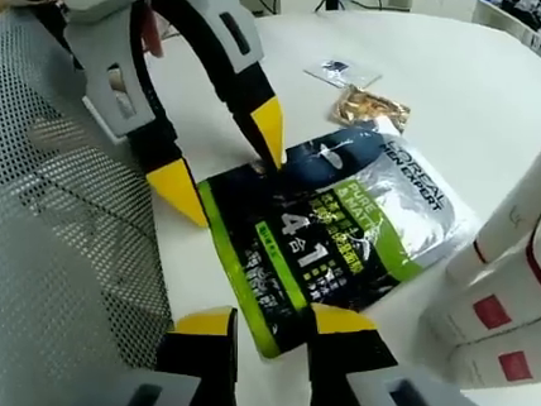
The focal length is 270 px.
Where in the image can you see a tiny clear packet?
[335, 73]

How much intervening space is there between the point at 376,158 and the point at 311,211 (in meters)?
0.06

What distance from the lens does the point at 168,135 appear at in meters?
0.12

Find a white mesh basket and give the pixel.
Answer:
(13, 215)

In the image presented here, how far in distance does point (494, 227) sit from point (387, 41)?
33.8cm

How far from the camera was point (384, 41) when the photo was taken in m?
0.31

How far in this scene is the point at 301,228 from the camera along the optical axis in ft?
0.49

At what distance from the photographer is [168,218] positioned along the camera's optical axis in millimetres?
160

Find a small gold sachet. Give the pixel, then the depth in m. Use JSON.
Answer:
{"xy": [373, 111], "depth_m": 0.209}

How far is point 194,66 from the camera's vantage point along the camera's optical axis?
0.905 ft

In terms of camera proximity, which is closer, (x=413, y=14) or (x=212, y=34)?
(x=212, y=34)

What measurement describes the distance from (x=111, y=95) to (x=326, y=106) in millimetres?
172

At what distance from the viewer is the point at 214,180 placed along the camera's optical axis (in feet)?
0.57

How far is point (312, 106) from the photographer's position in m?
0.22

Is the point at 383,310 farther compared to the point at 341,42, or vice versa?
the point at 341,42

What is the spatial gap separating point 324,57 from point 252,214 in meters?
0.22

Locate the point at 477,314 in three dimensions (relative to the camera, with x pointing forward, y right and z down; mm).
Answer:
(75, 81, 45)

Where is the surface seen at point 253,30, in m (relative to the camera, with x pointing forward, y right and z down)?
(0.123, -0.010, -0.093)

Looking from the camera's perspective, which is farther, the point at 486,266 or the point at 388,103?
the point at 388,103

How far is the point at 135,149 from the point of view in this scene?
0.11 metres
